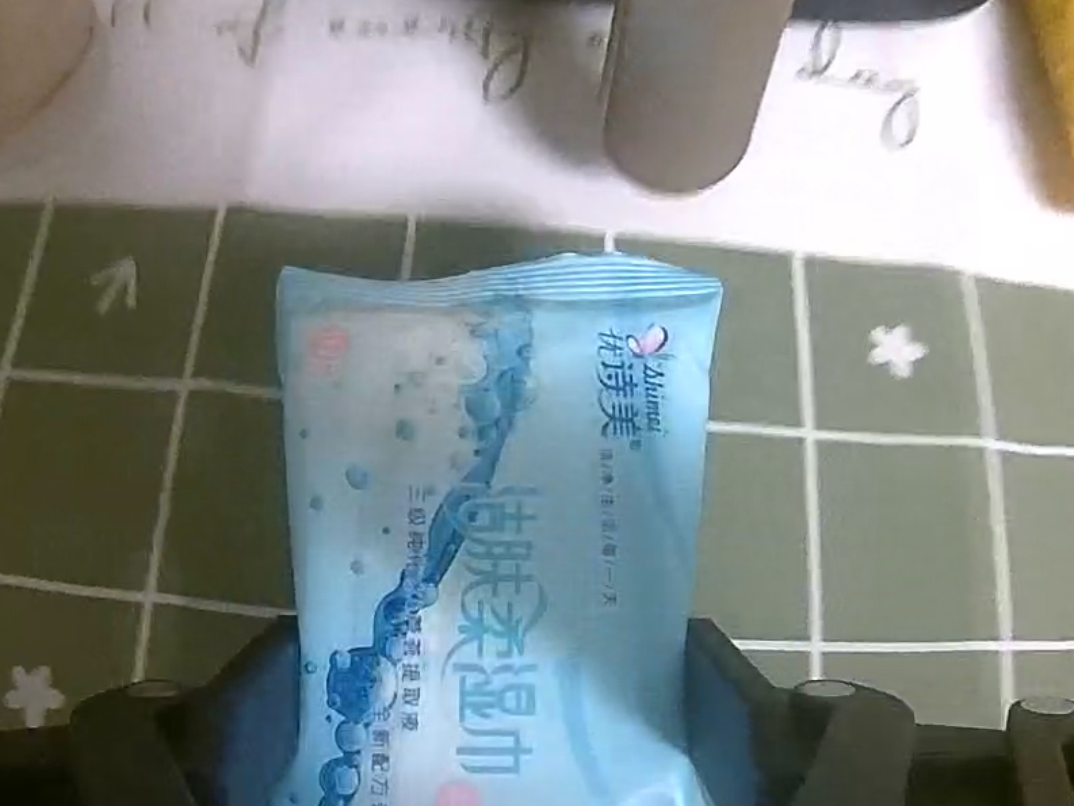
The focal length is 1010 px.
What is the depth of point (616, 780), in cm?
13.7
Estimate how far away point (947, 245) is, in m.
0.247
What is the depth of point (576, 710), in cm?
14.0
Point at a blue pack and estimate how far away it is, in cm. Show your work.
Position in the image: (490, 439)
Edges: (296, 598), (688, 603)
Size in pixels = √((688 − 296)² + (603 − 598)²) = 392 px
Physical size ≈ 5.7 cm
Depth = focal length × physical size ÷ size in pixels = 1010 × 5.7 ÷ 392 = 14.7 cm
